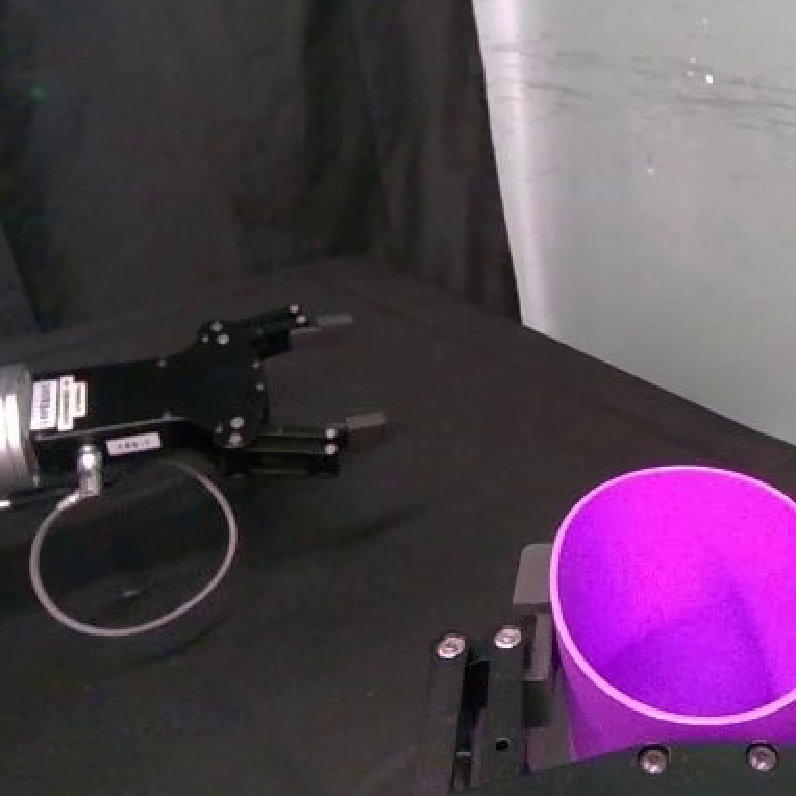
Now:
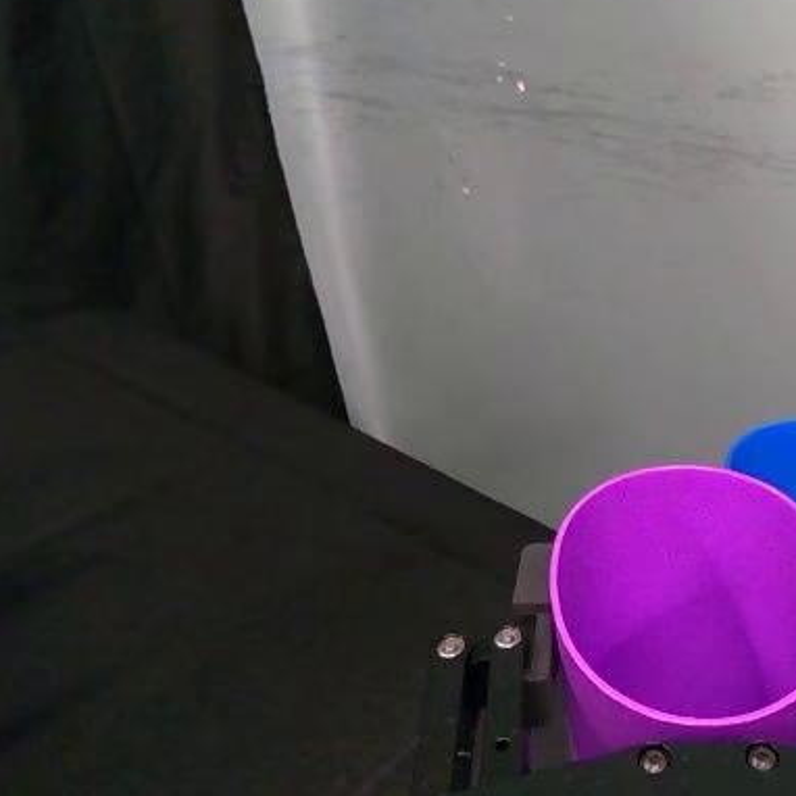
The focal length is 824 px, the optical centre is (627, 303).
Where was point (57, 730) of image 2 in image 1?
[413, 524]
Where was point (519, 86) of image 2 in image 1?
[707, 79]
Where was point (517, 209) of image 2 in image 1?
[696, 186]
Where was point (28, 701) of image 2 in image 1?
[388, 506]
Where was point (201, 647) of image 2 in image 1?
[498, 485]
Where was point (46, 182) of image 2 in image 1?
[317, 151]
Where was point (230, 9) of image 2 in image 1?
[462, 11]
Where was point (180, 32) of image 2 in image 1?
[421, 30]
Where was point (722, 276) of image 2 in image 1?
out of view
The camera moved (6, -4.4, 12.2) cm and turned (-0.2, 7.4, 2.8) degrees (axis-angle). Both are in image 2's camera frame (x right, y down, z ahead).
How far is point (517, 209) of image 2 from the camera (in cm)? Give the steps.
In image 1: (696, 186)
Lens distortion: small
Corrected for the turn = (696, 186) rotated by (0.2, -7.4, -2.8) degrees = (584, 183)
Parallax in x = 584 - 517 = 67 px
Pixels from centre = 584 - 627 = -43 px
Depth = (focal length · move right - pixels from centre · move ahead) / parallax = (824 · 6 - (-43) · 12.2) / 67 = (4944 - (-524.6)) / 67 = 5468.6 / 67 = 81.6 cm
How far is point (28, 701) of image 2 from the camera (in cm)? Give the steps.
In image 1: (388, 506)
Lens distortion: too large to triangulate
Depth by eye ≈ 35.7 cm
